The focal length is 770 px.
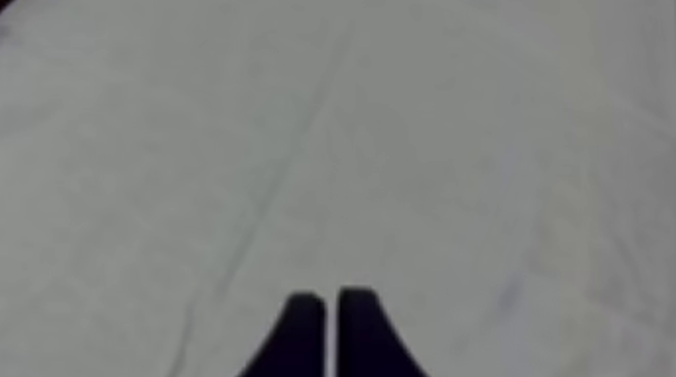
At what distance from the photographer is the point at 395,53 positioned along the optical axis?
41.0cm

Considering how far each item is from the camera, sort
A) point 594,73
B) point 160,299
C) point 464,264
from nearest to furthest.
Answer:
point 160,299 < point 464,264 < point 594,73

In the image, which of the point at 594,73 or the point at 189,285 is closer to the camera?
the point at 189,285

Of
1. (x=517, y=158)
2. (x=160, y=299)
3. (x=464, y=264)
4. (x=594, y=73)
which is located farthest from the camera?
(x=594, y=73)

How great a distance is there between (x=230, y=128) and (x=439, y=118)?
0.352 feet

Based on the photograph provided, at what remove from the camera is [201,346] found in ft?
0.906

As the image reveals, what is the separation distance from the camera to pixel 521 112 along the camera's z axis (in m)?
0.407

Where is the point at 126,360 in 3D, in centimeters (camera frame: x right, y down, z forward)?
(-7.7, 6.3, 26.6)

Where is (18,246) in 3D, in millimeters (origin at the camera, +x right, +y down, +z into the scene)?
(-127, 24, 287)

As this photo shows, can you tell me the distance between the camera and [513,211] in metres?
0.357

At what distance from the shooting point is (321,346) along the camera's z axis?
0.096m

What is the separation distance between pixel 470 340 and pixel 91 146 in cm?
18.3

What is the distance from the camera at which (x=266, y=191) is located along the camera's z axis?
331 millimetres

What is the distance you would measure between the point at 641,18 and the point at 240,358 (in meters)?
0.394

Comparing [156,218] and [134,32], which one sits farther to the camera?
[134,32]

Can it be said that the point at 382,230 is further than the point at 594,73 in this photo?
No

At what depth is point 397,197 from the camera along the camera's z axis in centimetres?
34.4

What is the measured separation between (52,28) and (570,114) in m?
0.286

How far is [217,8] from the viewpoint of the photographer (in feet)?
1.319

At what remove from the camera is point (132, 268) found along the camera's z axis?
11.55 inches

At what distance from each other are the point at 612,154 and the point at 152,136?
245 mm

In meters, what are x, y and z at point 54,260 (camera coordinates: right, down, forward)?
(-0.112, 0.029, 0.287)

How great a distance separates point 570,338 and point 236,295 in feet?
0.468
